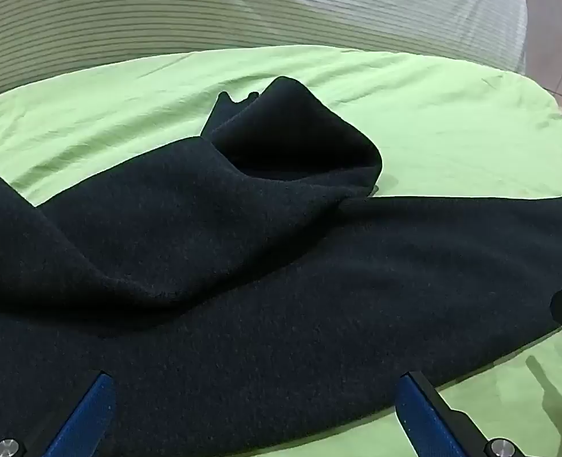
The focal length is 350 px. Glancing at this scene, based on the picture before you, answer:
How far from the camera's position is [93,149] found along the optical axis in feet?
1.065

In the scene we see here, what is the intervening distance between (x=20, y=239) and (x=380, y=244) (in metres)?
0.209

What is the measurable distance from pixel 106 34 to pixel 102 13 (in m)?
0.038

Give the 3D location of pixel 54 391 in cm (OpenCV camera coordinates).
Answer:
(-10.5, 7.3, 12.6)

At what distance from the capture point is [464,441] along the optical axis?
0.210 feet

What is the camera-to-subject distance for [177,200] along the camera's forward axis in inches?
7.79

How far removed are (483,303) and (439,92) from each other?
16.57 inches

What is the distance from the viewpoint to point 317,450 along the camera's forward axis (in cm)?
12.0

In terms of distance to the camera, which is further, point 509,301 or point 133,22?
point 133,22

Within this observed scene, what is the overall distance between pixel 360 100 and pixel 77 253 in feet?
1.235

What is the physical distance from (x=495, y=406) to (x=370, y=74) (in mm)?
491

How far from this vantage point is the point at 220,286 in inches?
7.10

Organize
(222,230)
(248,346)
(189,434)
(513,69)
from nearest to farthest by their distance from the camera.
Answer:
(189,434) < (248,346) < (222,230) < (513,69)

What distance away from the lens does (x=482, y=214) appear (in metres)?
0.233

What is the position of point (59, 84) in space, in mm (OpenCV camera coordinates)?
(-331, -235, 431)

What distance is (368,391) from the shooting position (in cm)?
13.6

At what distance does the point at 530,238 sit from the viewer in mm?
216

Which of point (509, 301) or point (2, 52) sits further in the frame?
point (2, 52)

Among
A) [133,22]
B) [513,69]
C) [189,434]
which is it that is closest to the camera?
[189,434]

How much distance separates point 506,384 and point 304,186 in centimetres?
16.2

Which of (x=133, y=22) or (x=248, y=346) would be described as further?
(x=133, y=22)

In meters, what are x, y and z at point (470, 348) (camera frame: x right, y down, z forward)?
(0.095, 0.056, 0.149)

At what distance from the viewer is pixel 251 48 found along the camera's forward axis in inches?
20.56
